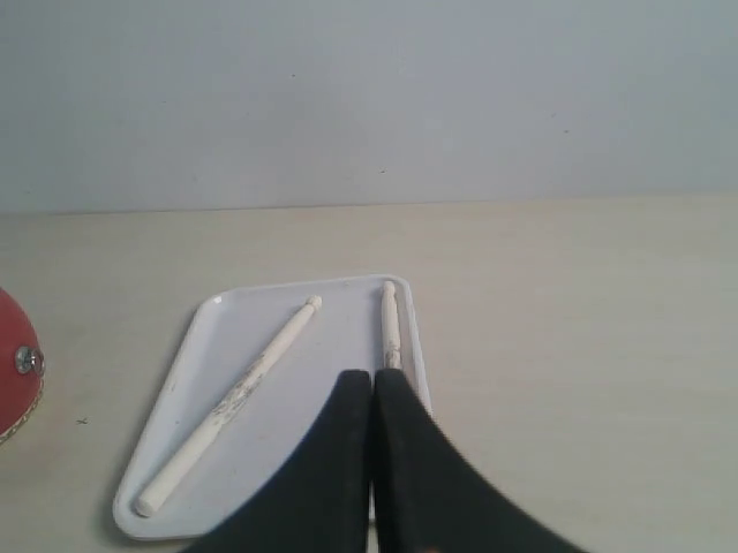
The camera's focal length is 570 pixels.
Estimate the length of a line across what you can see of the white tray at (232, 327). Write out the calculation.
True size ≈ 24.8 cm
Opposite edges: (131, 457), (411, 303)
Size in the image = √((411 − 131)² + (457 − 303)²) = 320 px
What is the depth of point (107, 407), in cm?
42.8
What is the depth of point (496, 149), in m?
0.644
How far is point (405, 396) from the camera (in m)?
0.102
